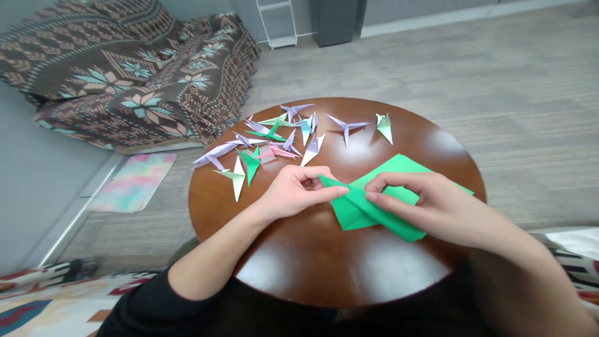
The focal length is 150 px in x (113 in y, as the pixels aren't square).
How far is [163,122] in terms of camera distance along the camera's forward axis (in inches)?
37.61

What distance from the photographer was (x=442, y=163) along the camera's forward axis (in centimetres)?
29.7

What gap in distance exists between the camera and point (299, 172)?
0.601ft

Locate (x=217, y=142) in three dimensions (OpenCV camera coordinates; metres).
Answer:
(-0.232, -0.096, 0.390)

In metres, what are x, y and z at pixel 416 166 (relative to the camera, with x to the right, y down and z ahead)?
(0.217, -0.008, 0.289)

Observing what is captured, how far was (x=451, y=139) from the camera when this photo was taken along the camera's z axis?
1.057ft

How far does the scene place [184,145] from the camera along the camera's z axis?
1192 mm

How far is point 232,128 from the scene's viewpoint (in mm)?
419

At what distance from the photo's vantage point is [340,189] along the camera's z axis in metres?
0.172

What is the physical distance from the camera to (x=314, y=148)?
33.5 centimetres

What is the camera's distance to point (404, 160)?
11.87 inches

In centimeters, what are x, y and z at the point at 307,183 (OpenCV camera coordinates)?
(0.2, 2.8, 21.5)
